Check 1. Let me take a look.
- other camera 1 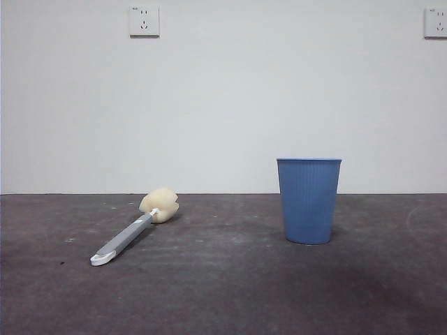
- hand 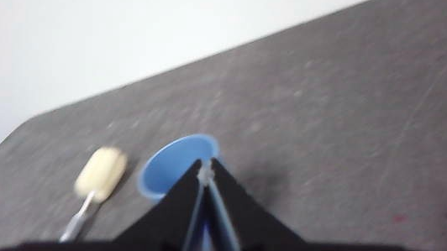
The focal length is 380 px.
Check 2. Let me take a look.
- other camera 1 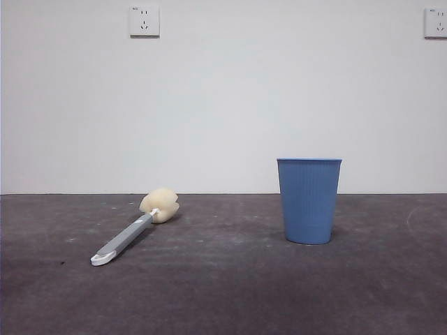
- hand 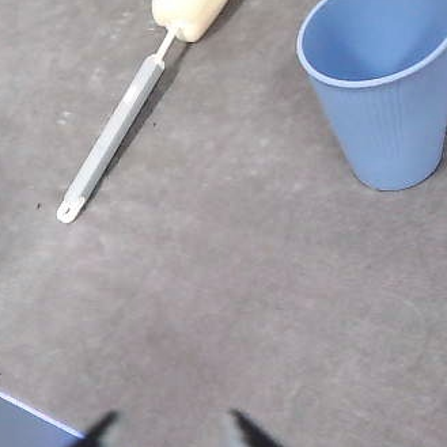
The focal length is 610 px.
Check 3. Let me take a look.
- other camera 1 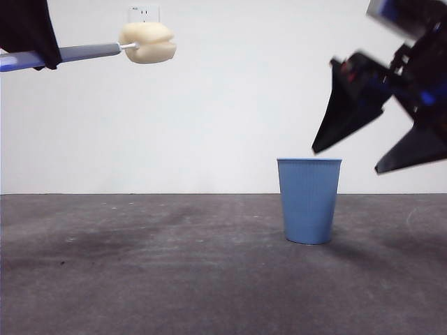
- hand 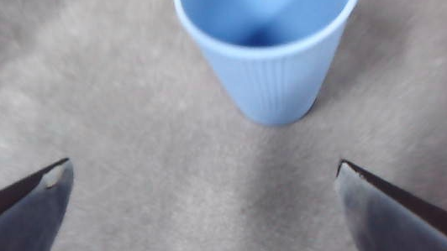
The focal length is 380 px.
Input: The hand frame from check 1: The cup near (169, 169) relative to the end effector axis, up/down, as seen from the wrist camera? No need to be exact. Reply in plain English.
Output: Measured in the wrist cam image, the cup near (169, 169)'s vertical distance from the end effector's aim line is 14 cm down.
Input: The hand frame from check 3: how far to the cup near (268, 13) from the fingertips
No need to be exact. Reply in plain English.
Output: The cup near (268, 13) sits 12 cm from the gripper's fingertips.
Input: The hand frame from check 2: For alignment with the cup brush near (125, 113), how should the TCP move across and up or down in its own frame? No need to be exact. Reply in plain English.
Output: To line the gripper up with the cup brush near (125, 113), it should move 4 cm to the left and 4 cm up.
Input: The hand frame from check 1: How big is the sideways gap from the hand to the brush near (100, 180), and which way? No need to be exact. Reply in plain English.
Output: The off-center distance of the brush near (100, 180) from the gripper centerline is 15 cm to the left.
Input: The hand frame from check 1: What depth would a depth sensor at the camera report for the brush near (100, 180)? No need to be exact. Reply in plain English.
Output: In camera coordinates, the brush near (100, 180) has a depth of 53 cm.
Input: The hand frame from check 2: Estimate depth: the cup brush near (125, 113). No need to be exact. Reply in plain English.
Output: Measured from the camera, the cup brush near (125, 113) is 52 cm away.
